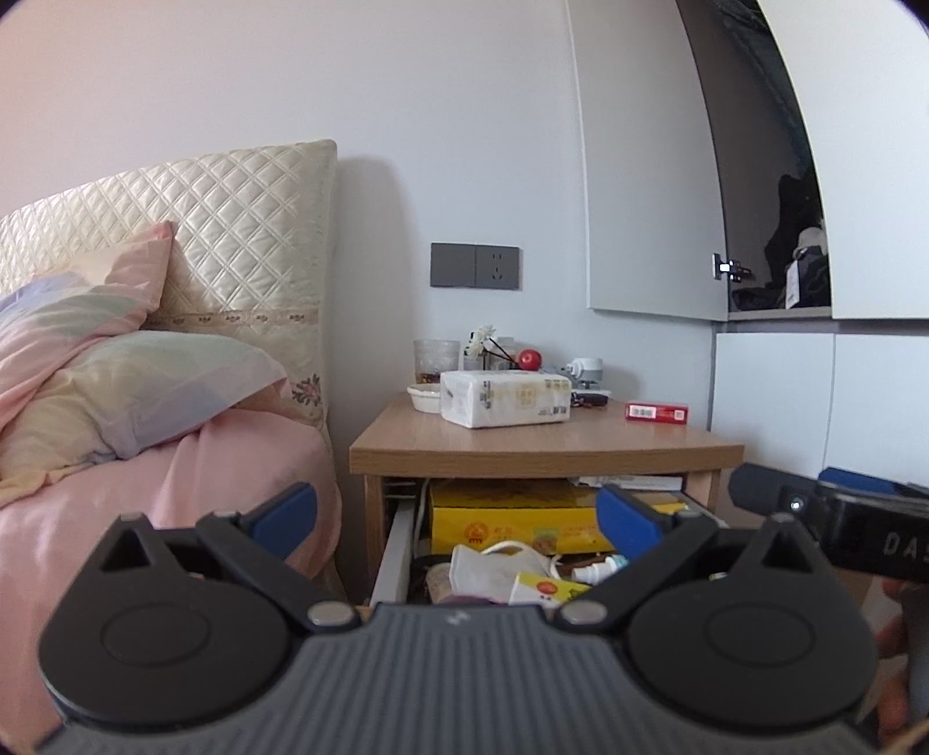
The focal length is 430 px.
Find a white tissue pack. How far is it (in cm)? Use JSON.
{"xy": [494, 396], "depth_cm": 46.2}
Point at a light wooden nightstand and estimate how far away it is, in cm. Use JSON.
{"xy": [407, 441], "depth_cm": 39.5}
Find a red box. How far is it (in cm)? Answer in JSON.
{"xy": [637, 410], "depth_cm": 52.9}
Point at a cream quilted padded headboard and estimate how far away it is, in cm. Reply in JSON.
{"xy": [249, 213], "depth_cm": 62.5}
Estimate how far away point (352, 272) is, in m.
0.78
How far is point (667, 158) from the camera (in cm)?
78.0
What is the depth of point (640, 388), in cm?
85.5
